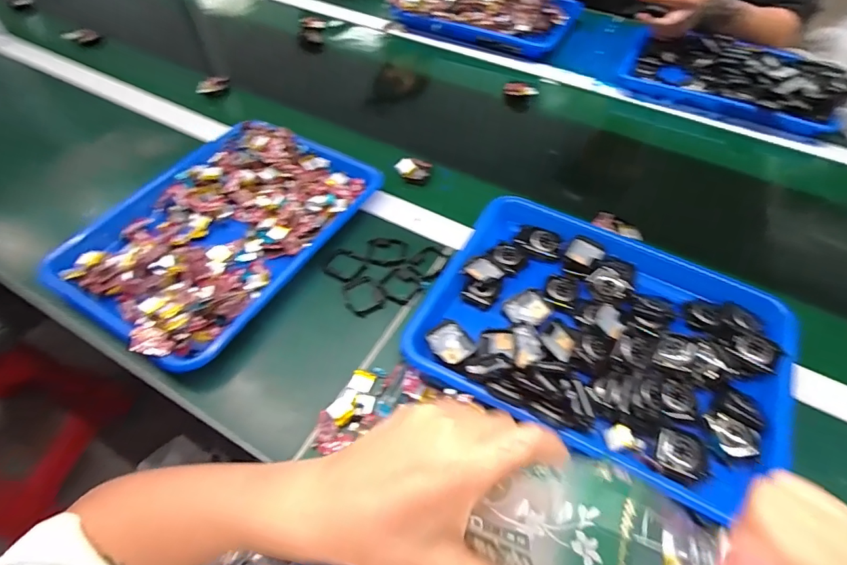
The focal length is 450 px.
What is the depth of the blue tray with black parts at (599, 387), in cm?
43.5
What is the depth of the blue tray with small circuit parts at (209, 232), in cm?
54.7
